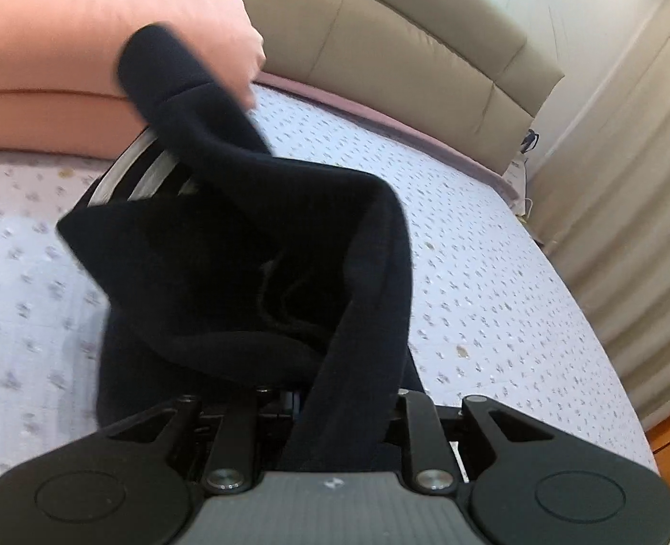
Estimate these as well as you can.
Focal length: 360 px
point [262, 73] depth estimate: 79.4 centimetres
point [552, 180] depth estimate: 172.8 centimetres
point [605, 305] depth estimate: 133.0 centimetres
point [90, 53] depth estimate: 25.5 centimetres
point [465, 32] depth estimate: 95.4 centimetres
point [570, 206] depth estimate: 158.9 centimetres
